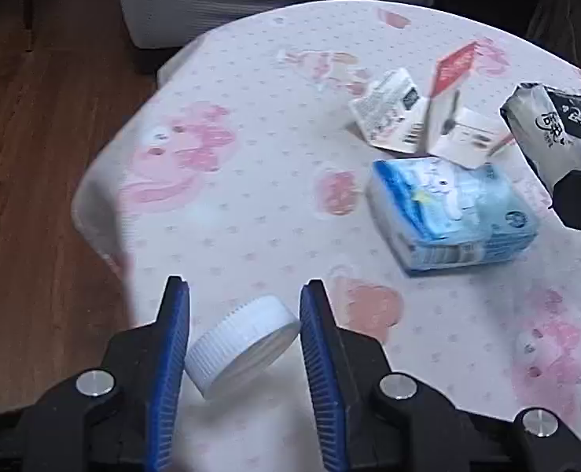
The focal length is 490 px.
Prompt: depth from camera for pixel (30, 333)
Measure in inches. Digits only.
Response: 25.7

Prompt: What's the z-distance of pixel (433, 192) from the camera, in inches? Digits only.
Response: 8.4

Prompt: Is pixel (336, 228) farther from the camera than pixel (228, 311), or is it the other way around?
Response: pixel (336, 228)

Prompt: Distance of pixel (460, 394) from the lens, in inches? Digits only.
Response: 6.6

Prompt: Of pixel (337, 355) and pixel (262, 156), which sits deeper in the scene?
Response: pixel (262, 156)

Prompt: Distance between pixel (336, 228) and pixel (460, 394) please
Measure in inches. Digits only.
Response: 3.5

